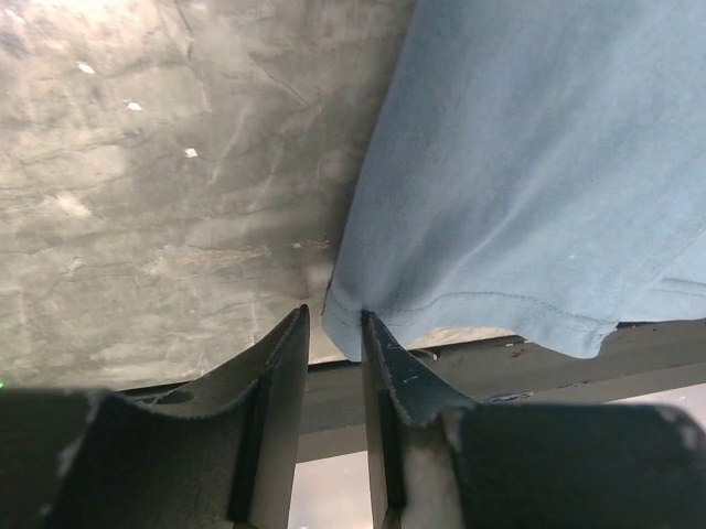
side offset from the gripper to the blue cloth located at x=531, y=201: right 6.2 cm
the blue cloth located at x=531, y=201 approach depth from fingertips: 2.2 cm
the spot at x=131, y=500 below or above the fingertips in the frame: below
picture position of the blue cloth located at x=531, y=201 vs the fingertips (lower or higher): higher
